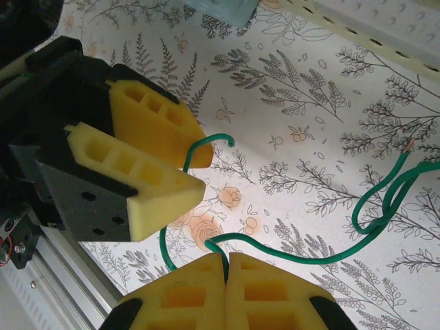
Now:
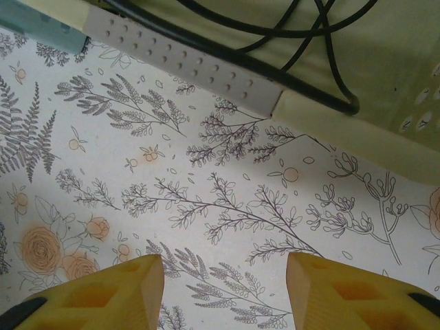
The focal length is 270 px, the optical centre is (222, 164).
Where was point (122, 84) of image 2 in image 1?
[281, 61]
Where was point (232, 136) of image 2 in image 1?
[400, 129]
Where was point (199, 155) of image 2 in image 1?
[355, 144]
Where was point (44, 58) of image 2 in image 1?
[207, 30]
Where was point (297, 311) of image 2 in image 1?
on the gripper
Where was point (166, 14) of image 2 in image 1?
out of view
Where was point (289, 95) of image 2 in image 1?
out of view
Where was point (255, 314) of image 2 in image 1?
[386, 325]
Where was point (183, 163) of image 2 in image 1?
[334, 150]
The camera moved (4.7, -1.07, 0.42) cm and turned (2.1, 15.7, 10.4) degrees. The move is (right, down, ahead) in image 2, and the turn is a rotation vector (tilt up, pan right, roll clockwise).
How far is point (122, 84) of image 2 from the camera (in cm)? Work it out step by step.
In image 1: (281, 61)
Lens distortion: small
Corrected for the turn = (281, 61) rotated by (-2.1, -15.7, -10.4) degrees = (188, 71)
Parallax in x = 188 − 122 = 66 px
Pixels from centre = 188 − 222 = -34 px
Depth = (focal length × move right − pixels from centre × move ahead) / parallax = (270 × 4.7 − (-34) × 0.42) / 66 = (1269 − (-14.28)) / 66 = 1283.28 / 66 = 19.4 cm
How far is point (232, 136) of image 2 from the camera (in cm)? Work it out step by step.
In image 1: (400, 129)
Lens distortion: small
Corrected for the turn = (400, 129) rotated by (-2.1, -15.7, -10.4) degrees = (301, 121)
Parallax in x = 301 − 232 = 69 px
Pixels from centre = 301 − 222 = 79 px
Depth = (focal length × move right − pixels from centre × move ahead) / parallax = (270 × 4.7 − 79 × 0.42) / 69 = (1269 − 33.18) / 69 = 1235.82 / 69 = 17.9 cm
